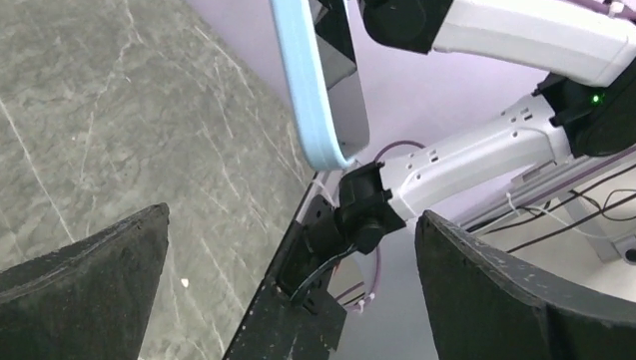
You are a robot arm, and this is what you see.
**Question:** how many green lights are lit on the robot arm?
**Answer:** there's one small green light visible.

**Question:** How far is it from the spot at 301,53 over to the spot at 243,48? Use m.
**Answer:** 0.692m

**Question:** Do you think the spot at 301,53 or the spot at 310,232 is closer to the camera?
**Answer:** the spot at 301,53

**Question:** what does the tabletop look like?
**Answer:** it's a grey marble-look surface with pale veins.

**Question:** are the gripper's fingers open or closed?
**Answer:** they're open, with a wide gap between them.

